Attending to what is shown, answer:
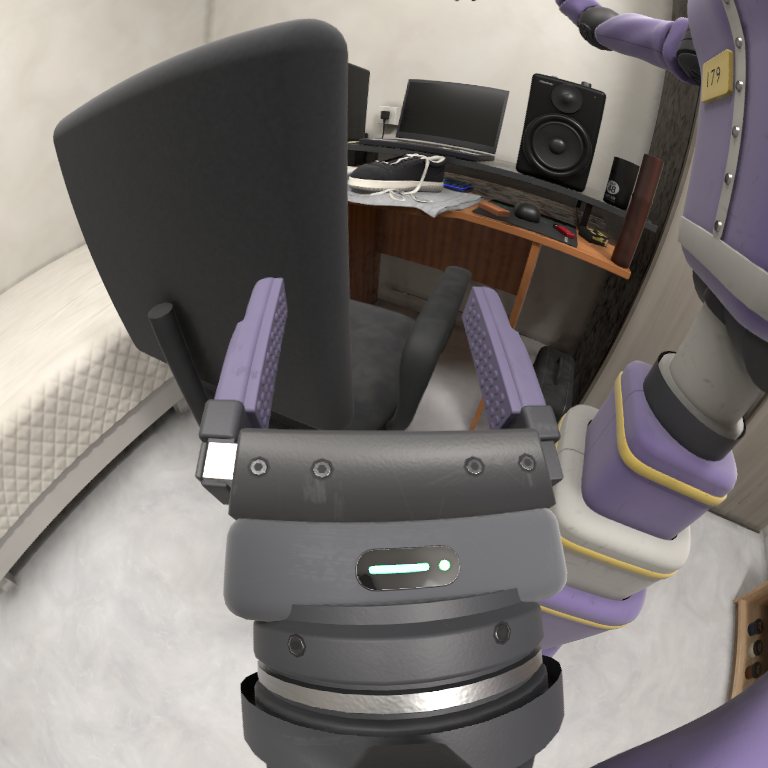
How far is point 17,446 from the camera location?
0.482 metres

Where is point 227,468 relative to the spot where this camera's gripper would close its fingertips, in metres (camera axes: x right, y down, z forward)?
(-0.034, 0.052, -0.054)

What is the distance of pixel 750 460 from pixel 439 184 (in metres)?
1.438

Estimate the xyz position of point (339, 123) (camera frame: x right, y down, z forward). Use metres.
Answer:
(-0.028, -0.162, 0.171)

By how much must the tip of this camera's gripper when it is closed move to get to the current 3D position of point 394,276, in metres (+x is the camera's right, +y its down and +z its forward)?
(0.056, -0.516, 1.579)

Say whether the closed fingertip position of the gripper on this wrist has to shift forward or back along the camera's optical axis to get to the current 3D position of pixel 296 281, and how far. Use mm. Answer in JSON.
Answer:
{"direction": "forward", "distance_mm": 124}

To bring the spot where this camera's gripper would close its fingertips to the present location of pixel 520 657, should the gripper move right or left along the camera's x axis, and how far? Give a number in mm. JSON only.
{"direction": "right", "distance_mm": 26}

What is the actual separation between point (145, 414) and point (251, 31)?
108.1cm

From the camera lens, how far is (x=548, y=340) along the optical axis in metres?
1.496

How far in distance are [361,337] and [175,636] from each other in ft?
2.906

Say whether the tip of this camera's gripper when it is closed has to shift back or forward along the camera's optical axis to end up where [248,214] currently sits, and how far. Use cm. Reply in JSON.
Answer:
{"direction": "forward", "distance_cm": 9.2}

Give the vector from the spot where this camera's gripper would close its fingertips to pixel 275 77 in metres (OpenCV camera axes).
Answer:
(-0.060, -0.144, 0.010)

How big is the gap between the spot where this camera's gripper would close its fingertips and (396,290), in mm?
1675

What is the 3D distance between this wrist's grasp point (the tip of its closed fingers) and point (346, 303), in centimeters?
16.7

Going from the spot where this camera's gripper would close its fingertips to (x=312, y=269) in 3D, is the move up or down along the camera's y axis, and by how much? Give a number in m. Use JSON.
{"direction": "up", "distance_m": 0.051}

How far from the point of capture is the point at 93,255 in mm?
342

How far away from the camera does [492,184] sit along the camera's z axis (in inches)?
44.30

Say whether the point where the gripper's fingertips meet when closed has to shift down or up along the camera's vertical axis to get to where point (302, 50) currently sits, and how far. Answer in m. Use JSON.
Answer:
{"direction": "up", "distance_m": 0.152}

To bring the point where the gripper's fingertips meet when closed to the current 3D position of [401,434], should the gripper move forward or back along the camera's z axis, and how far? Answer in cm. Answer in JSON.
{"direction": "back", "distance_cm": 5.3}

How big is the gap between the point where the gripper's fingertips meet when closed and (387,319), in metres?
0.700
